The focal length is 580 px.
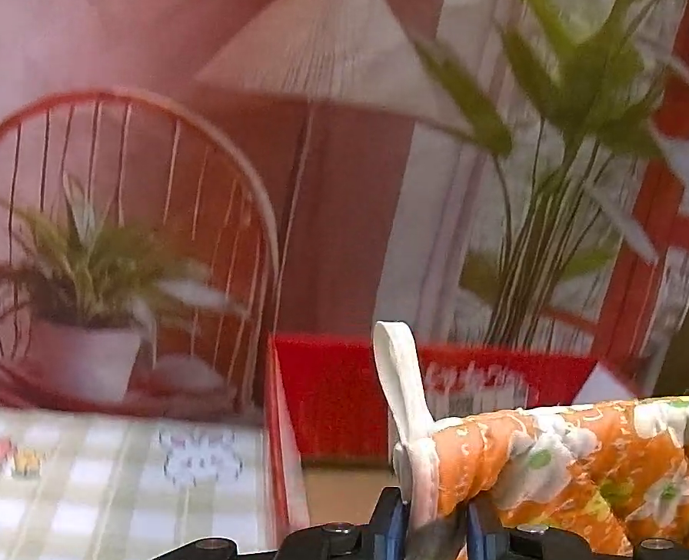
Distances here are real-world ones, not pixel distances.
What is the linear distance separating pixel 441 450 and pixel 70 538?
365mm

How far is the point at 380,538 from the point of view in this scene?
4.00 inches

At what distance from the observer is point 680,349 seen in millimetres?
698

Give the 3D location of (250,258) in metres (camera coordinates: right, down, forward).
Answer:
(-0.099, -0.024, 0.599)

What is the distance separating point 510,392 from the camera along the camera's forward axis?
1.629 ft

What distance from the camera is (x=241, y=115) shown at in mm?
551

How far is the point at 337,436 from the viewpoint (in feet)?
1.597

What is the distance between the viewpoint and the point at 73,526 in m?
0.383

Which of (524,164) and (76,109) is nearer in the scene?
(76,109)

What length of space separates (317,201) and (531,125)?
9.66 inches

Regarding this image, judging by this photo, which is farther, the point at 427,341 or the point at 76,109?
the point at 427,341

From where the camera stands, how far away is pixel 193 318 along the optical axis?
24.03 inches

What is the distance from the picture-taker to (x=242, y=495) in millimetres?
456

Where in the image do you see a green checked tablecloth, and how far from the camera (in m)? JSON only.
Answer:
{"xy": [82, 501], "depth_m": 0.414}

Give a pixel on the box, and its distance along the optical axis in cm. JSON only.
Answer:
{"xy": [321, 416], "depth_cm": 48.0}

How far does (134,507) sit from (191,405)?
22.7 centimetres

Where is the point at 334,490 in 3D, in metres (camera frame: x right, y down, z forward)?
(-0.011, 0.178, 0.466)

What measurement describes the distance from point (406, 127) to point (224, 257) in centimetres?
22.9

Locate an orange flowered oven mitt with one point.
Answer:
(605, 470)

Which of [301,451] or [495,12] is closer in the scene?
[301,451]
